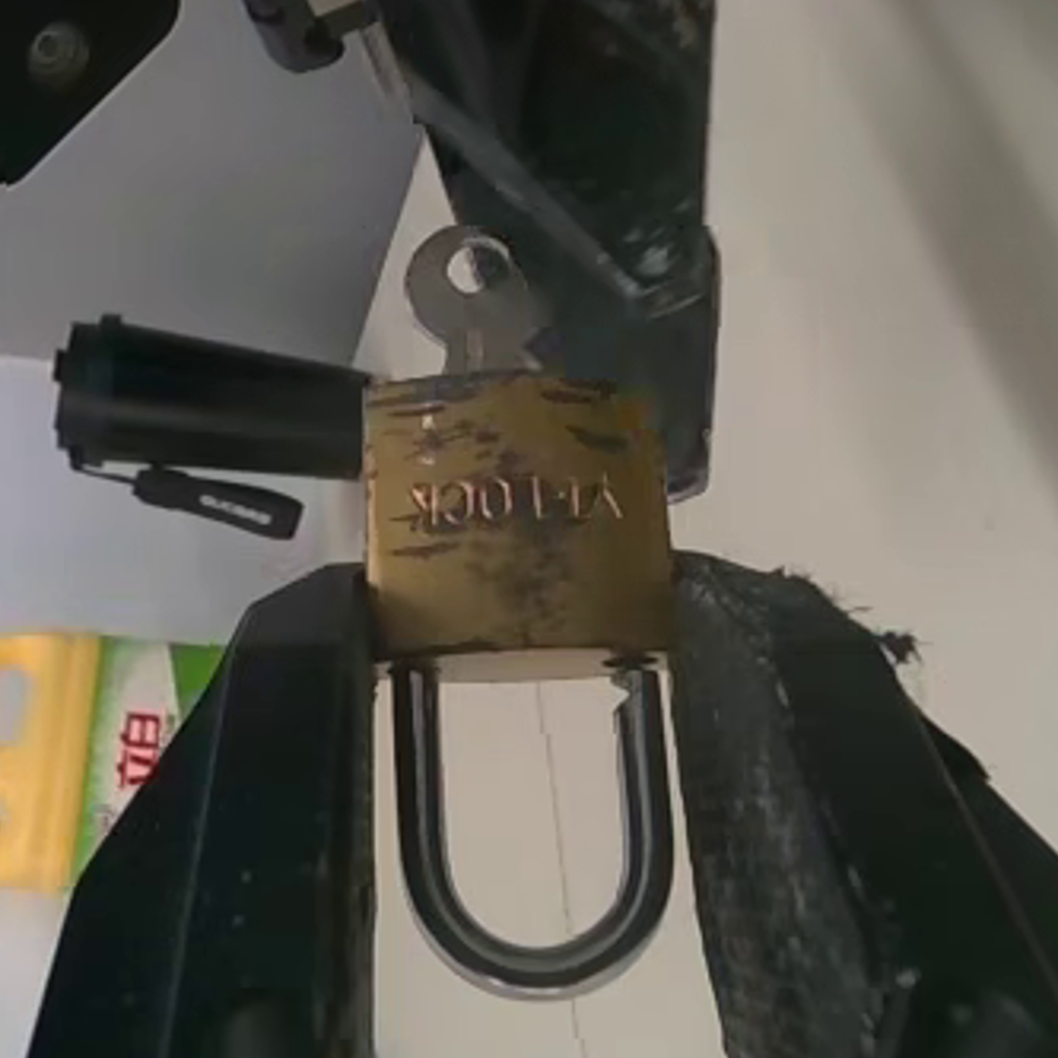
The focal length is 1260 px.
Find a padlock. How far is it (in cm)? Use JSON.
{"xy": [522, 557], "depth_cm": 9.3}
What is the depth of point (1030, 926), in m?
0.06
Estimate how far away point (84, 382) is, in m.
0.68
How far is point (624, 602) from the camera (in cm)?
9.3
